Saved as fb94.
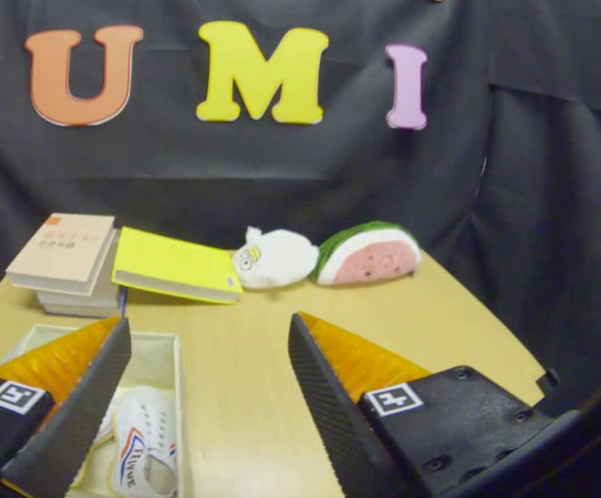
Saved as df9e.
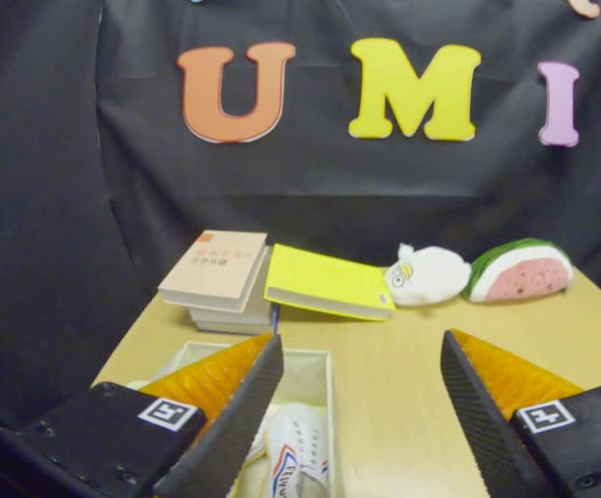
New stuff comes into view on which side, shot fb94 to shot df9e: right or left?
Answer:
Left.
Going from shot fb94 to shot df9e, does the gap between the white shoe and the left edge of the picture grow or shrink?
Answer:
Grow.
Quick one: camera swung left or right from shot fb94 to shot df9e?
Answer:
Left.
